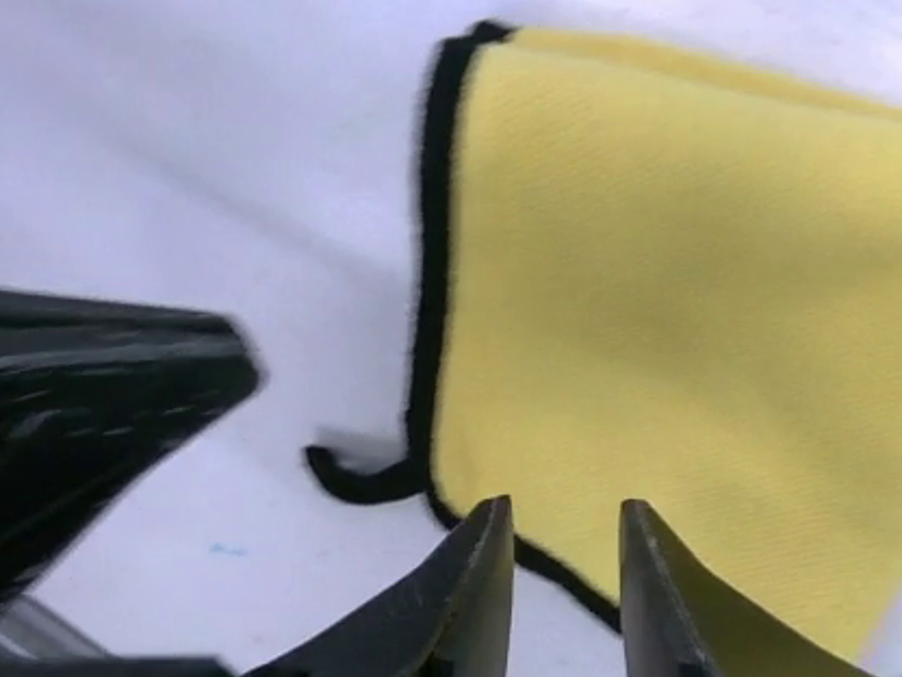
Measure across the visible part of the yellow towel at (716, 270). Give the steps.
Real size ≈ 15.6 cm
Opposite edges: (605, 615), (780, 74)
Size in the image = √((780 - 605)² + (615 - 74)²) = 569 px
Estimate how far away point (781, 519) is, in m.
0.215
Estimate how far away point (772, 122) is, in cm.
18.5
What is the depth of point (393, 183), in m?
0.247
